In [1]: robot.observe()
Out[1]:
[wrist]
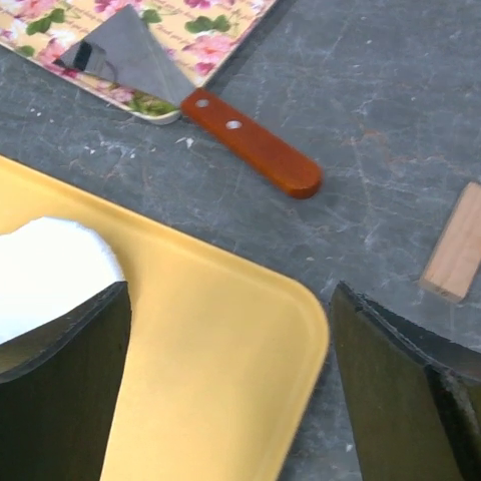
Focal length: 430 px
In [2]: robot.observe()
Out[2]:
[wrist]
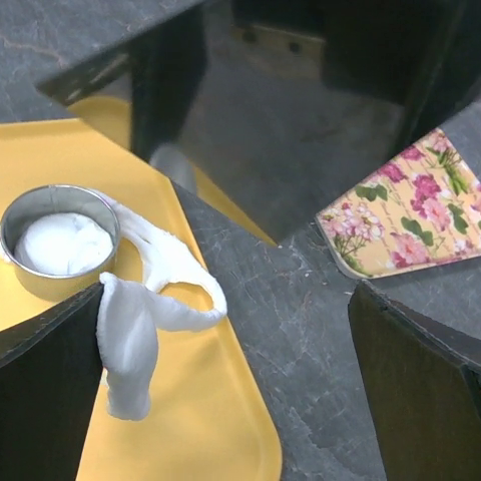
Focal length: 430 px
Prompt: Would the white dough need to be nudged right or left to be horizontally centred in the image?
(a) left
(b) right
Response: (b) right

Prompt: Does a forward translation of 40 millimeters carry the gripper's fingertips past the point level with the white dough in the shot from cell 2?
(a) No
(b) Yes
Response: (a) No

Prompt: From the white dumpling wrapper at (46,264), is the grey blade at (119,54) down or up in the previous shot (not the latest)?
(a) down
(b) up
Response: (b) up

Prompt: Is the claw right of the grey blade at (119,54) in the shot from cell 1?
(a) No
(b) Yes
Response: (b) Yes

